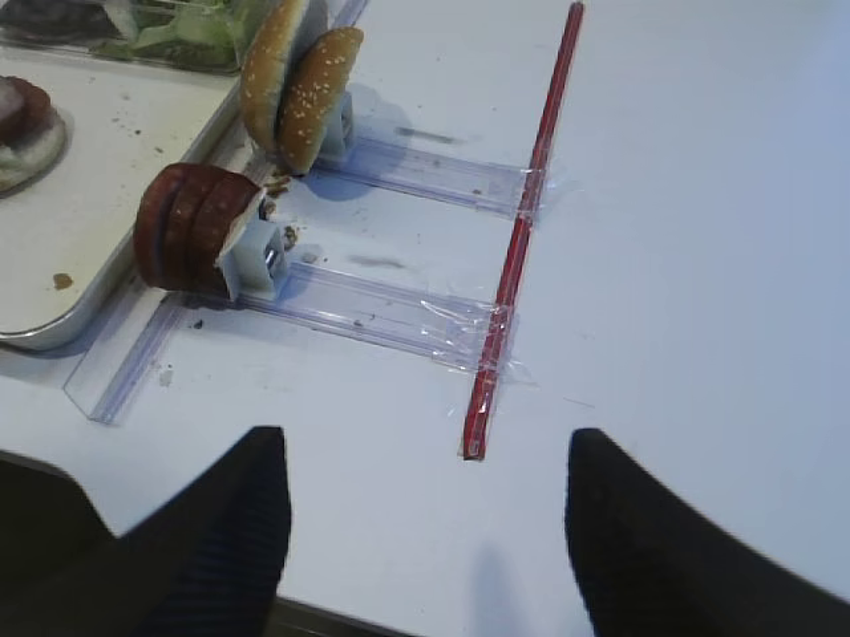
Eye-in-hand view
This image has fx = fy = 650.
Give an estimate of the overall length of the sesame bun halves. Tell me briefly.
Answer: The maximum extent of the sesame bun halves is roughly 0.078 m.
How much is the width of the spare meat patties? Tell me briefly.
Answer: The real-world width of the spare meat patties is close to 0.045 m.
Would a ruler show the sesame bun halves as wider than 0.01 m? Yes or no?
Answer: yes
